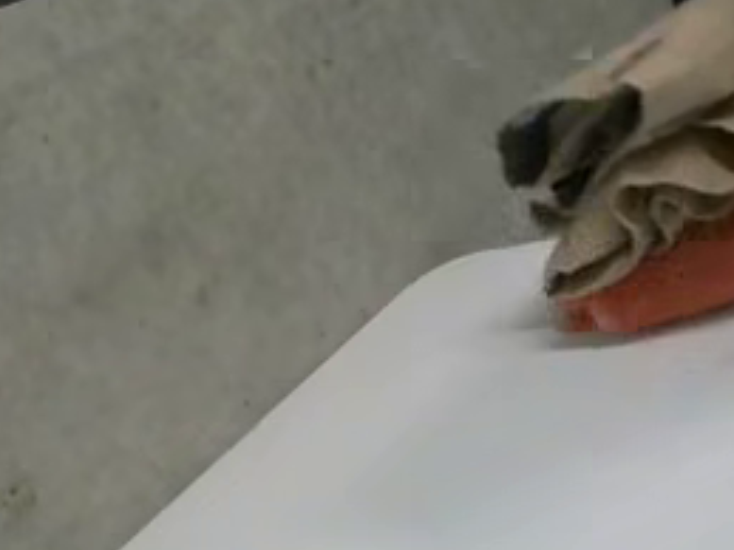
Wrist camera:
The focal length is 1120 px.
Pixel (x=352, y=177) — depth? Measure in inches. It's about 38.4 inches away.
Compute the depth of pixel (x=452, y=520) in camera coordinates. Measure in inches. The depth is 23.0 inches.
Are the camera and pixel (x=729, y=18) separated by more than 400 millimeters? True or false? True.
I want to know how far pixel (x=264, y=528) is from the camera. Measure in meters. I'd say 0.688 meters.
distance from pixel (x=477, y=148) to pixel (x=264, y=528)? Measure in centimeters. Close to 53.0 centimeters.
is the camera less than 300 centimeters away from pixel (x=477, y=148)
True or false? True.
